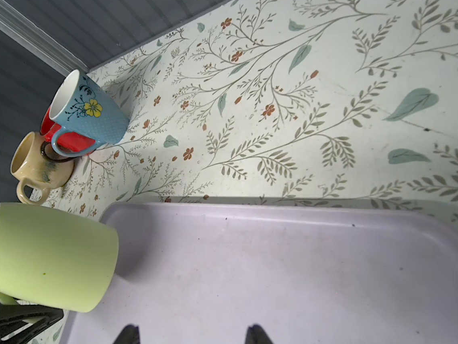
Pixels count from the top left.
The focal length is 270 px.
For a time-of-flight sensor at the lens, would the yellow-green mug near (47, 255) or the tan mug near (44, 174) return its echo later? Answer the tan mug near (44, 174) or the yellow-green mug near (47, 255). The tan mug.
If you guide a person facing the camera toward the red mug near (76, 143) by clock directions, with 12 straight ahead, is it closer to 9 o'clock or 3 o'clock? 3 o'clock.
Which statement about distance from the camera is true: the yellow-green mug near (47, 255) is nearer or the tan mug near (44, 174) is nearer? The yellow-green mug is nearer.
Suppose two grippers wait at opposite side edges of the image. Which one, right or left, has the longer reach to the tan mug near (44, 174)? Right.
